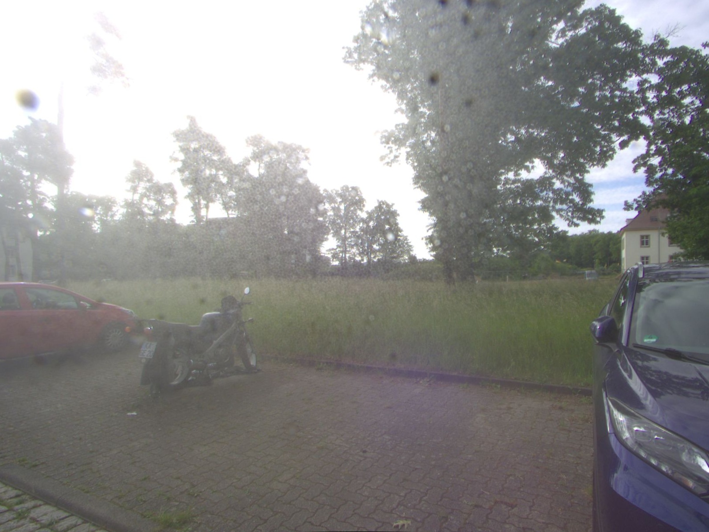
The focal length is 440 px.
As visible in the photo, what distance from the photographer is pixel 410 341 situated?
7407 millimetres

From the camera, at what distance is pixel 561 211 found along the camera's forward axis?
2701cm

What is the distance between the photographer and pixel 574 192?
25350 millimetres

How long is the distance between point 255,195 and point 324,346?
52.7 metres

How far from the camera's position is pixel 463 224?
2137 centimetres

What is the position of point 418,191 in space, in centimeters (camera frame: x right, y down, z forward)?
(471, -528, 3222)

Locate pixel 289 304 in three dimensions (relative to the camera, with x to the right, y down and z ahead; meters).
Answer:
(-1.27, 0.73, 8.53)

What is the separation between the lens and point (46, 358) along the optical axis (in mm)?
8232

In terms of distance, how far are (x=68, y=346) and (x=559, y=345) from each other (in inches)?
334

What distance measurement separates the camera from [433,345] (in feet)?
22.1

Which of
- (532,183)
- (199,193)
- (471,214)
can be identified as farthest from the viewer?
(199,193)

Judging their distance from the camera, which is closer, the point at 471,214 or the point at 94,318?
the point at 94,318

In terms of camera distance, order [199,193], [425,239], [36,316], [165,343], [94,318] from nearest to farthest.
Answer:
[165,343]
[36,316]
[94,318]
[425,239]
[199,193]

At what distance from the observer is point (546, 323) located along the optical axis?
7.25m

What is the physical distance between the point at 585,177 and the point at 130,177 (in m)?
72.5

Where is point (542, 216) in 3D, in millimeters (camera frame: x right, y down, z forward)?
(11806, -3003, 27266)

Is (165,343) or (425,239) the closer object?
(165,343)

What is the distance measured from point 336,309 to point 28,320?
553cm

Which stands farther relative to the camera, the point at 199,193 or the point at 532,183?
the point at 199,193

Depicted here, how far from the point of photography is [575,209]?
2607cm

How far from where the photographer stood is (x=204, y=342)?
5928mm

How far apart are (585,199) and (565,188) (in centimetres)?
130

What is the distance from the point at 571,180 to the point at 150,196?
69.9 metres
